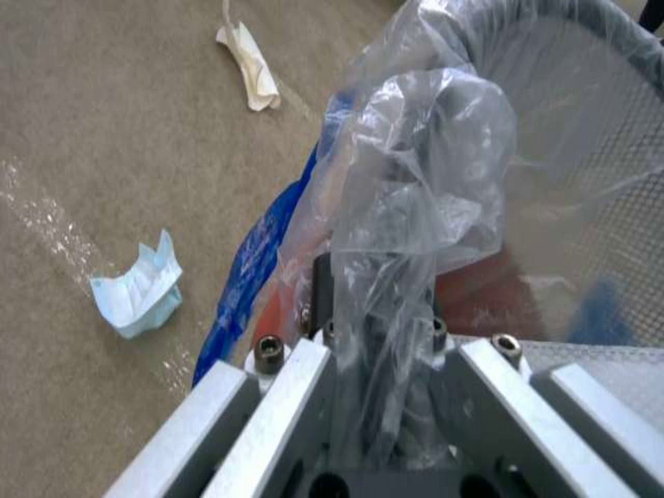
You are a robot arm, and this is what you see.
- the surface at 324,43 depth from viewpoint: 107.2 centimetres
- viewer distance to the surface at 573,149: 16.8 centimetres
- camera depth of the surface at 154,191: 52.2 centimetres
- camera-to-surface at 178,431 distance: 6.7 centimetres
- the surface at 644,287 vs the surface at 538,37 closest: The surface at 538,37
